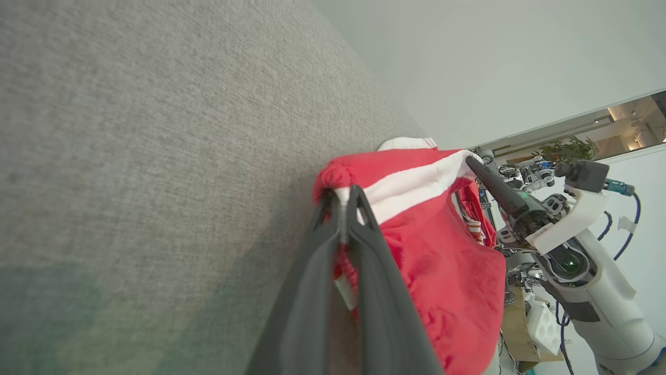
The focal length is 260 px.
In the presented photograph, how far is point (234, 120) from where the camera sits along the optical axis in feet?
0.379

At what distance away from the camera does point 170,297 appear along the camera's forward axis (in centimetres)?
7.9

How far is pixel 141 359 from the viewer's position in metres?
0.069

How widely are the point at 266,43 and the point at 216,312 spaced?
0.141 meters

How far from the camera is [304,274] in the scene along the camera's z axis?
0.218ft

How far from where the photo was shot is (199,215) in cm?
9.2

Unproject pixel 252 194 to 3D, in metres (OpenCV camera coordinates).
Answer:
(-0.036, 0.007, 0.112)

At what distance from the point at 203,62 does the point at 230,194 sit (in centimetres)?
6.0

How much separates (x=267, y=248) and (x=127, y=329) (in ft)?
0.174

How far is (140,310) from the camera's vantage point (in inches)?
2.84

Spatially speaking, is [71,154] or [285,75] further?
[285,75]

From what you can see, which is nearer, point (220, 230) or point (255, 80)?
point (220, 230)

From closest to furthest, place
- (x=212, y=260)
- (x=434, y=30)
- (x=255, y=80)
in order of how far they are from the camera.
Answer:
(x=212, y=260), (x=255, y=80), (x=434, y=30)

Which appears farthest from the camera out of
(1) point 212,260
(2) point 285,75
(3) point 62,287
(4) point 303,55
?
(4) point 303,55

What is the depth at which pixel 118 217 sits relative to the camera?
0.074m

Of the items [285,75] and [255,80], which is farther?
[285,75]

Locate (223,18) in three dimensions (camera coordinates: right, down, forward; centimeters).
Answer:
(-5.6, -8.2, 12.8)

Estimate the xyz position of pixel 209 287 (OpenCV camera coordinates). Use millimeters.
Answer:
(-44, 39, 89)

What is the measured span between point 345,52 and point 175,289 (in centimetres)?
22.7

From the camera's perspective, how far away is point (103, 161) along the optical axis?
0.074 m

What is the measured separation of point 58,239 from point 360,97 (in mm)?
211

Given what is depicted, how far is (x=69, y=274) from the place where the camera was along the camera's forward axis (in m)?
0.063

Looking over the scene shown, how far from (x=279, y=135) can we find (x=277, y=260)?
0.064m
